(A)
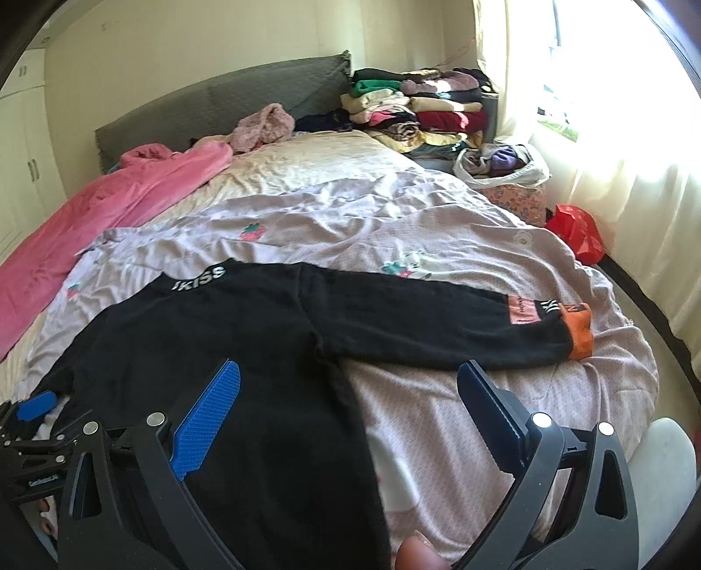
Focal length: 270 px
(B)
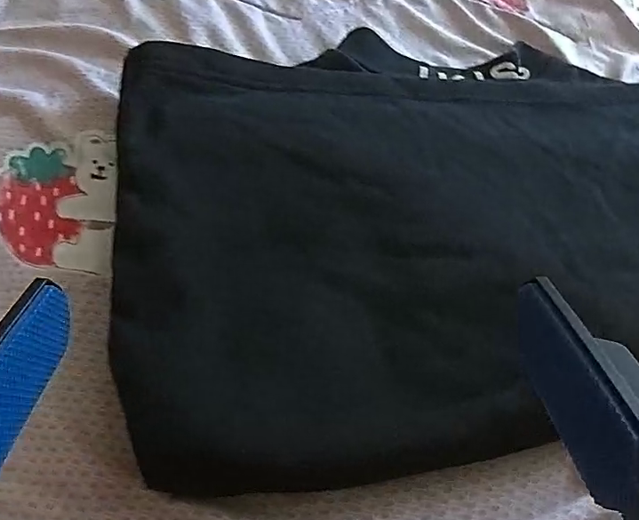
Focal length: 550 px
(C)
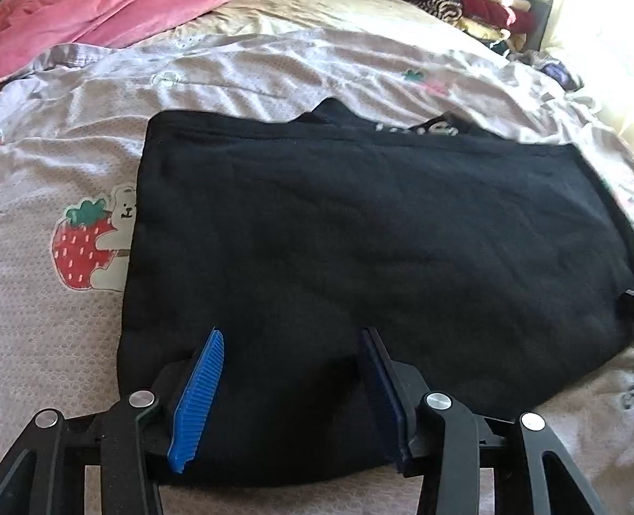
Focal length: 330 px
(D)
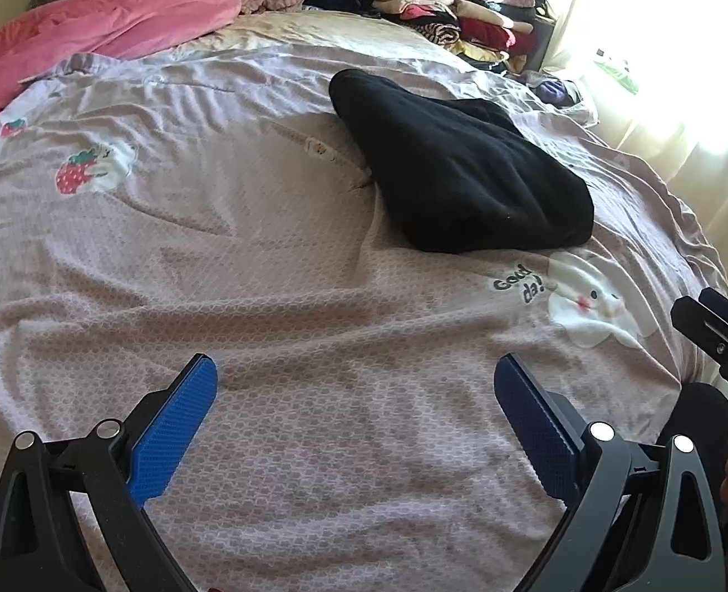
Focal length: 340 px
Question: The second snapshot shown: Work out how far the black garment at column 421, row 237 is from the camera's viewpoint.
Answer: approximately 0.223 m

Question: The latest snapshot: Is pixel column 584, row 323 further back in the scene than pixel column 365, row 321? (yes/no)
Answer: yes

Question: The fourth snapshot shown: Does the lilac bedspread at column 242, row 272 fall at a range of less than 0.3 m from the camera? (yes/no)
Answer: yes

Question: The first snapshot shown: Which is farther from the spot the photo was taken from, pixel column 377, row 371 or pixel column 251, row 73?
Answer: pixel column 251, row 73

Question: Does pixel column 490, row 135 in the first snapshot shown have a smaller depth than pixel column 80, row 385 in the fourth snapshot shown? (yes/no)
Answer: no

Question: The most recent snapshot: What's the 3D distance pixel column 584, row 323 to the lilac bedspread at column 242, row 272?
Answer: approximately 0.232 m

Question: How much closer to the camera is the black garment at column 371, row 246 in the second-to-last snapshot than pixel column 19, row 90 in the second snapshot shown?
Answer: 0.115 m

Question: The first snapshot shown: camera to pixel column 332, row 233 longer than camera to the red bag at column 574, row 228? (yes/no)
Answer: no

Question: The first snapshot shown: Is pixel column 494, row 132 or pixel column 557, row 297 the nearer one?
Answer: pixel column 557, row 297

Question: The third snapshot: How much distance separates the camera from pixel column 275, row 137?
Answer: approximately 0.209 m

